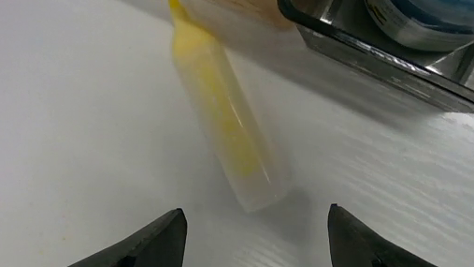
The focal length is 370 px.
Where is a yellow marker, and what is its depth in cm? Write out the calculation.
Pixel: (245, 153)
Edges: (170, 1), (269, 203)
Span in pixels = sqrt((269 - 170)**2 + (203 - 1)**2) = 225 px
Physical span ~ 10.6 cm
Distance from the camera = focal length * physical span / span in pixels = 370 * 10.6 / 225 = 17.4 cm
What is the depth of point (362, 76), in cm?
16.6
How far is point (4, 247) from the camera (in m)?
0.210
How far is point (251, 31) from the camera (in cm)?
17.1
